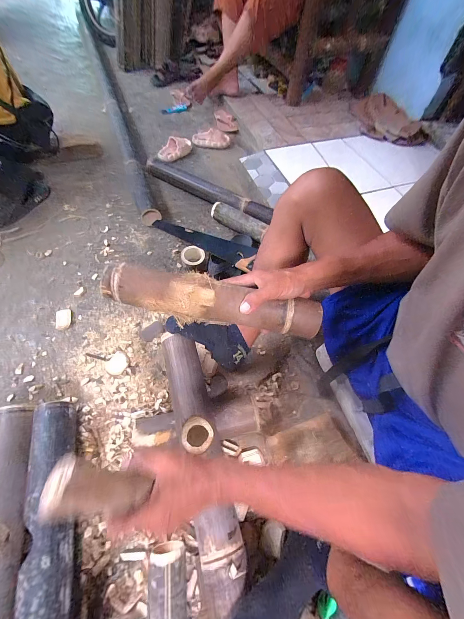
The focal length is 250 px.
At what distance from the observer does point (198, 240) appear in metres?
0.826

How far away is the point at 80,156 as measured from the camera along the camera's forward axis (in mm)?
1031

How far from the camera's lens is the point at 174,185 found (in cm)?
100.5

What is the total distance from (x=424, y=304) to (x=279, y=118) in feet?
4.442

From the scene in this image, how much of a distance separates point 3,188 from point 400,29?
177.5cm

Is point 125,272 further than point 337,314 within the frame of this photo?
No

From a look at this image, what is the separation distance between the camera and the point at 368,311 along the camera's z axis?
0.454 m

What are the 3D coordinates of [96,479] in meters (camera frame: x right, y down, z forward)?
(-0.138, 0.174, 0.253)

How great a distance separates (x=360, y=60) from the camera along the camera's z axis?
1.310 meters

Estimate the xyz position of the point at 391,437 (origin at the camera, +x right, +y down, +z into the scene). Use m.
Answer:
(0.257, 0.206, 0.397)

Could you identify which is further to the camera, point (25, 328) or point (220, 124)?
point (220, 124)

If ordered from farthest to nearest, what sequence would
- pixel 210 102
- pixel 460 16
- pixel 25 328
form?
pixel 210 102, pixel 460 16, pixel 25 328

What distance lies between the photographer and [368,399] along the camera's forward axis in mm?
459

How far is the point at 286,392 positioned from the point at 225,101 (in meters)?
1.511

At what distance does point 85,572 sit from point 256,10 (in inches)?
75.48

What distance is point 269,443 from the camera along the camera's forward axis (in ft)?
1.783

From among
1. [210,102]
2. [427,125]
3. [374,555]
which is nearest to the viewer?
[374,555]

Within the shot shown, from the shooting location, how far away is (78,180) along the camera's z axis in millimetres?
1001

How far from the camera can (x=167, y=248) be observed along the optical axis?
86.7 centimetres

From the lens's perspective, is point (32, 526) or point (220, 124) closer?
point (32, 526)

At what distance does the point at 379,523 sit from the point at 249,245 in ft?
2.411

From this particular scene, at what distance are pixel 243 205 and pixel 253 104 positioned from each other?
79.7 centimetres

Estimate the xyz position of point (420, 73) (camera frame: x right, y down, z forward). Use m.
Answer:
(0.827, -1.034, 1.081)
